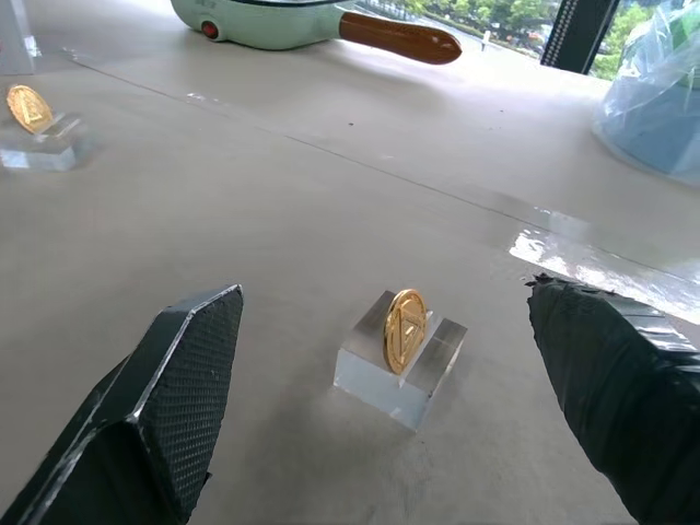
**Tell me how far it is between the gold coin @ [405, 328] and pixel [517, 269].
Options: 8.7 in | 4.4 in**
4.4 in

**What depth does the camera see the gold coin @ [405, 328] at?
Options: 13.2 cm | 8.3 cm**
13.2 cm

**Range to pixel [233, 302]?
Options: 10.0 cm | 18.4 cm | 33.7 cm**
10.0 cm

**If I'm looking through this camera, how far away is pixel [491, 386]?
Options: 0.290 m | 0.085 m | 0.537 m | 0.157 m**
0.157 m

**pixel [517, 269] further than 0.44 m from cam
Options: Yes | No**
No

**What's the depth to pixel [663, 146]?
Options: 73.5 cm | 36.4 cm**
36.4 cm

